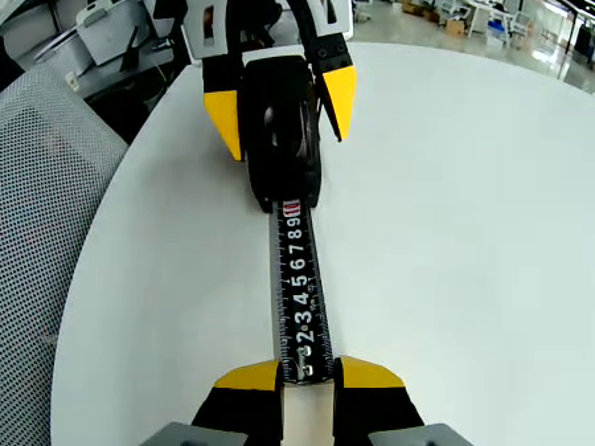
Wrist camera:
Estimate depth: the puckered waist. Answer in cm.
I don't see any puckered waist in this image.

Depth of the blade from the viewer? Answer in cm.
about 14.0 centimetres

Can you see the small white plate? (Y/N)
N

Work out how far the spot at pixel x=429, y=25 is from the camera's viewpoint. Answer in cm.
about 293.9 centimetres

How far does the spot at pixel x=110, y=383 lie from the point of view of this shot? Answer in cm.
about 11.9 centimetres

